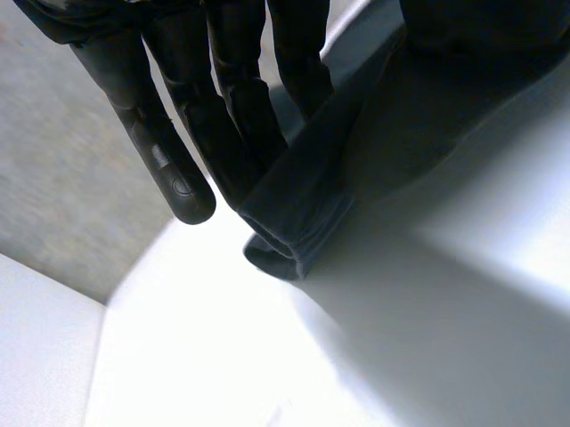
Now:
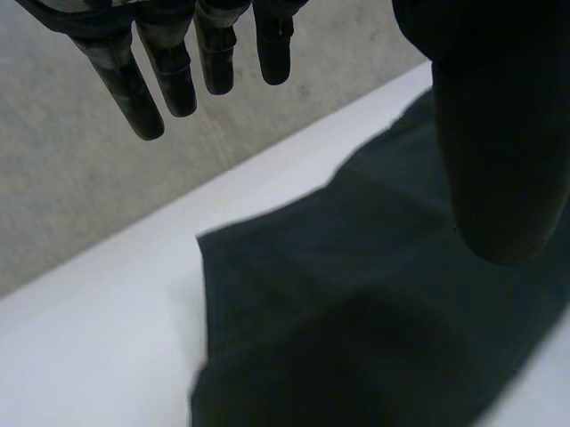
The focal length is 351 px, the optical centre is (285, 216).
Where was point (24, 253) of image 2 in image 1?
[150, 212]
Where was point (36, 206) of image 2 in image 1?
[144, 174]
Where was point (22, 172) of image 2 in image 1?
[125, 151]
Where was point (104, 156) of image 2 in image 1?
[175, 118]
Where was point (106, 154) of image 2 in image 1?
[176, 116]
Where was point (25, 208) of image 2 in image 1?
[137, 178]
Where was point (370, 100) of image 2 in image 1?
out of view
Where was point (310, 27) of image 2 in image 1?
out of view
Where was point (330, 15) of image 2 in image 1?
out of view
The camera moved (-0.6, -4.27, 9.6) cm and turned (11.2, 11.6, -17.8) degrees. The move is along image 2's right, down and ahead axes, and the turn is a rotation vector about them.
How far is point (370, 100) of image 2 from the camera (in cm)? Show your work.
In image 1: out of view, so can't triangulate
Depth by eye ≈ 71.1 cm
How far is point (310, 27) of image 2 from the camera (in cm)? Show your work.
In image 1: out of view, so can't triangulate
Depth by eye ≈ 67.4 cm
